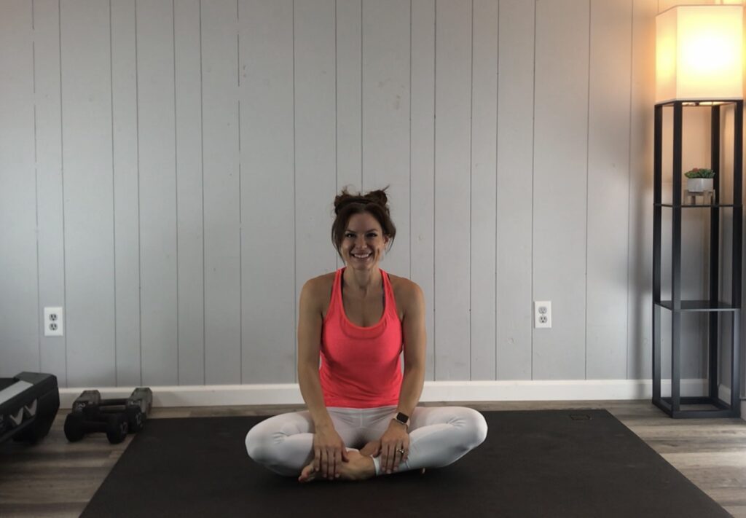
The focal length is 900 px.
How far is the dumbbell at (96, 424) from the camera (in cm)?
324.8
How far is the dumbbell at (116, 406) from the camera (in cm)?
343.4
